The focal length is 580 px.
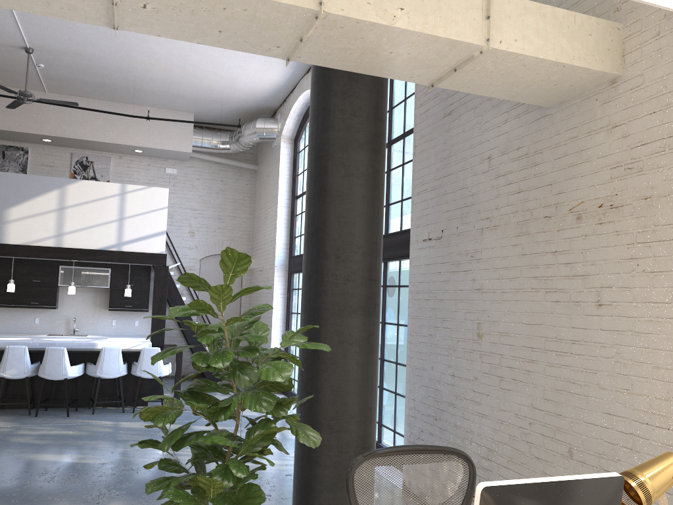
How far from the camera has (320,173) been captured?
3.73m

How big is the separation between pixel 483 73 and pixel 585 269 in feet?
4.17

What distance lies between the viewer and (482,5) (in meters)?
2.93

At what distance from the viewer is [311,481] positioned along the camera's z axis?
11.7ft

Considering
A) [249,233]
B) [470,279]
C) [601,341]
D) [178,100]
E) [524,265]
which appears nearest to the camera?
[601,341]

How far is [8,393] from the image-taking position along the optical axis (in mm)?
8315

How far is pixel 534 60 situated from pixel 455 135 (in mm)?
1816

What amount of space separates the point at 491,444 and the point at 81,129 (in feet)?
32.6

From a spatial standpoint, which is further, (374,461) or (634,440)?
(634,440)

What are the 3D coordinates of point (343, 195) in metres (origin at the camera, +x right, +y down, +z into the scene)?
(0.04, -0.41, 3.66)

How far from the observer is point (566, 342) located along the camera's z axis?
3.50 metres

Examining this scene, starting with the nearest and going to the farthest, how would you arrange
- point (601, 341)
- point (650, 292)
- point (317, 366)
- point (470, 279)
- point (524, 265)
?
point (650, 292) < point (601, 341) < point (317, 366) < point (524, 265) < point (470, 279)

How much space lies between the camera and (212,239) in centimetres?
1266

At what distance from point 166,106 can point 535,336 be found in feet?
31.7

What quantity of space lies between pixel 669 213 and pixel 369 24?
5.70 feet

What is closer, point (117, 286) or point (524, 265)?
point (524, 265)

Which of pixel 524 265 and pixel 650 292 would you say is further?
pixel 524 265

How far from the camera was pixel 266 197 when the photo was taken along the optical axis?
11798mm

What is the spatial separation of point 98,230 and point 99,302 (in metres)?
2.61

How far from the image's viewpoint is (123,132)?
11375 mm

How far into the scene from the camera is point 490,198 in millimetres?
4342

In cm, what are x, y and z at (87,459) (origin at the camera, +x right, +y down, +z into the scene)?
(-254, 202, 596)

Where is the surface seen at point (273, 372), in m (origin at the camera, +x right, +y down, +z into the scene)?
(-0.16, 0.27, 1.43)
